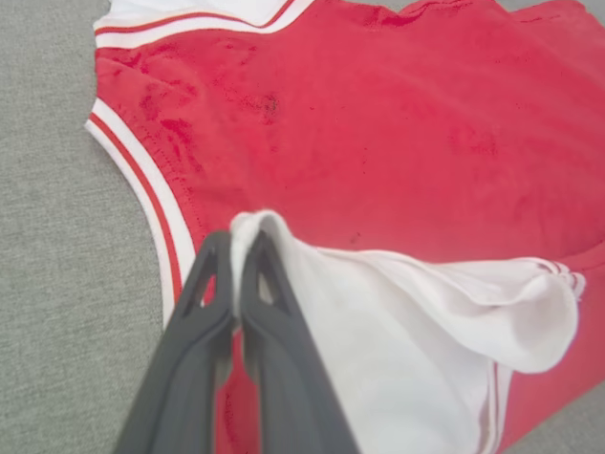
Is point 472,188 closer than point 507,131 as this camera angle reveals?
Yes

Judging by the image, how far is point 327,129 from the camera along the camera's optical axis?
25.6cm

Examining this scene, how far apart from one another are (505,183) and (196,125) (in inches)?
6.56

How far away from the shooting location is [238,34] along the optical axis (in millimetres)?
279

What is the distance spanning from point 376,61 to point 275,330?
0.257 m

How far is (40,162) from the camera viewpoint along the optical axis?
0.206 meters

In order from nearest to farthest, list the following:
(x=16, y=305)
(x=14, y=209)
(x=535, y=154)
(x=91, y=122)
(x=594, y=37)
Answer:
(x=16, y=305) → (x=14, y=209) → (x=91, y=122) → (x=535, y=154) → (x=594, y=37)

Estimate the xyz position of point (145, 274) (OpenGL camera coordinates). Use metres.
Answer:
(-0.064, -0.019, -0.186)

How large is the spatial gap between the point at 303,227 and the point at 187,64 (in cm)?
11.6

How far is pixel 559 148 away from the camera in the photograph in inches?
11.43

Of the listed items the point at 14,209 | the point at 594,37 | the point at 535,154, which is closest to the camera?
the point at 14,209

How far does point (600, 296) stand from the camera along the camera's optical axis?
0.228m

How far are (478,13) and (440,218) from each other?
19.9 centimetres

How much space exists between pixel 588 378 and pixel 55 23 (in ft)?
1.126

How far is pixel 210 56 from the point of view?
0.262 metres

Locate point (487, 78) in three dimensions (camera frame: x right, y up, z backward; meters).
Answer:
(0.122, 0.098, -0.318)

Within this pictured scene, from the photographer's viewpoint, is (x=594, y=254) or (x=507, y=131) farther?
(x=507, y=131)

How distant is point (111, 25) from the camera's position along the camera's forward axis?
10.15 inches

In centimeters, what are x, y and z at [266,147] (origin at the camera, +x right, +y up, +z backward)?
(-1.8, 4.0, -23.6)

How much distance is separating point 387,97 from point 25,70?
0.681ft

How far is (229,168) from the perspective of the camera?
21.2 cm

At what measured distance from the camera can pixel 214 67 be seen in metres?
0.258

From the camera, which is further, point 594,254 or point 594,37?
point 594,37
